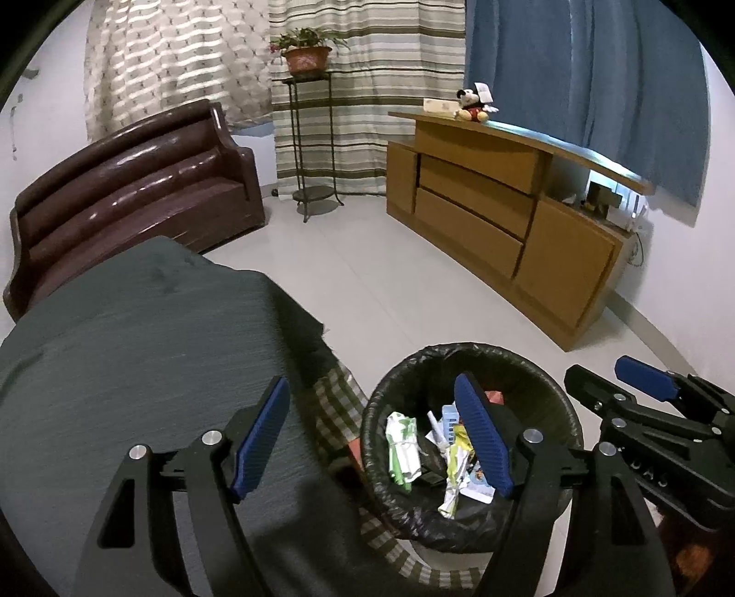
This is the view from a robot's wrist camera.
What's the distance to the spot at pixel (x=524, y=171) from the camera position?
Roughly 76.2 centimeters.
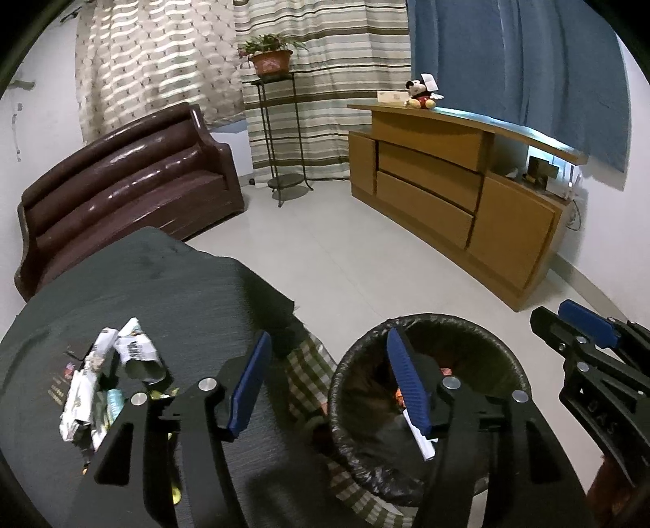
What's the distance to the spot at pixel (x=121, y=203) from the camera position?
Roughly 128.8 centimeters.
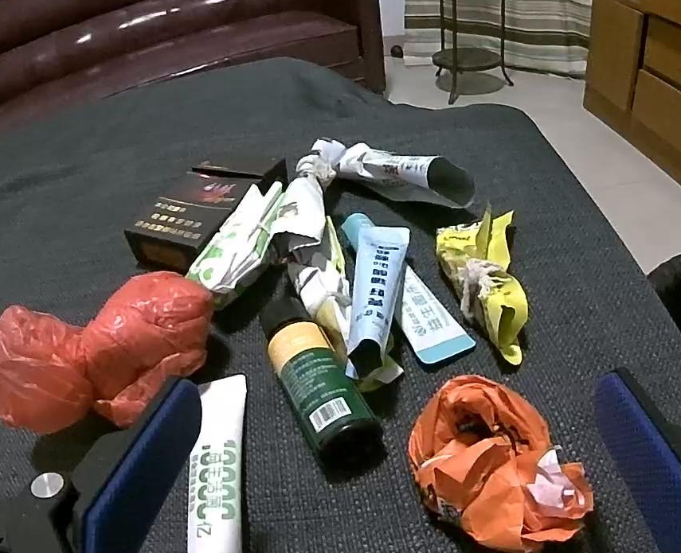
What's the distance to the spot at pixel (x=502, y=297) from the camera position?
Roughly 17.2 centimeters.
